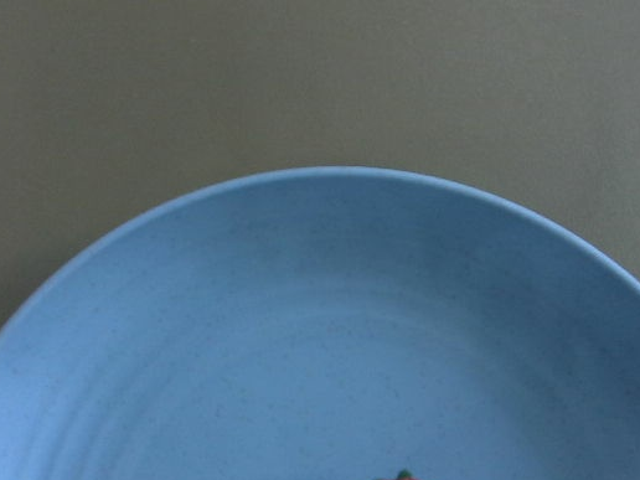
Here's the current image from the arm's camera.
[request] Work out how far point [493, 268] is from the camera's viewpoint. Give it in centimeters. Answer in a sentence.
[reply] Point [493, 268] lies at roughly 15.9 centimeters from the camera.
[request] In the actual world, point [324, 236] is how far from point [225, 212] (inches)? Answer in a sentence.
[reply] The distance from point [324, 236] to point [225, 212] is 1.1 inches.
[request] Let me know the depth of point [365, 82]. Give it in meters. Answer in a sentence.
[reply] Seen from the camera, point [365, 82] lies at a depth of 0.185 meters.
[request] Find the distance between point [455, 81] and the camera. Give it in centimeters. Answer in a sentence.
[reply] Relative to the camera, point [455, 81] sits at a depth of 18.1 centimeters.
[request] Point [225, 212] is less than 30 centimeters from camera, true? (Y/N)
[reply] Y
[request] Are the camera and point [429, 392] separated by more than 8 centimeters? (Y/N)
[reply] Y
